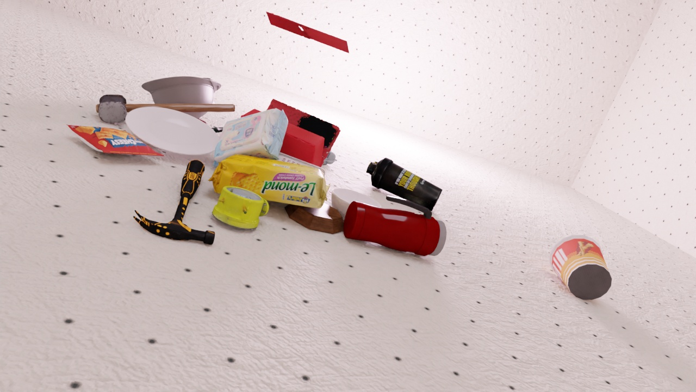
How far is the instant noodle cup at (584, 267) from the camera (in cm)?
118.4
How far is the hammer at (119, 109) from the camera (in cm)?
125.5
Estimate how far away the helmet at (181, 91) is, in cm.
142.8
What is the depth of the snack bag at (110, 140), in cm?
100.9
